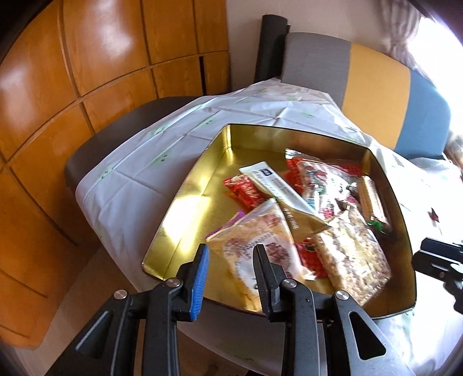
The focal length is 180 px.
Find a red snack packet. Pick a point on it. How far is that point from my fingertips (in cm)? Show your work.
Where the fingertips would meet: at (229, 248), depth ≈ 13.1 cm
Red snack packet: at (245, 191), depth ≈ 23.1 cm
Ahead = object depth − fingertip depth = 23.1 − 13.1 = 10.0 cm
Right of the fingertips ≈ 2.0 cm
Down from the fingertips ≈ -4.8 cm
Straight-line distance = √(ahead² + right² + down²) = √(10.0² + 2.0² + (-4.8)²) = 11.3 cm
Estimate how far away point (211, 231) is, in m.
0.21
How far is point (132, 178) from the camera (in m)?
0.30
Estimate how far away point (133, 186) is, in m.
0.28
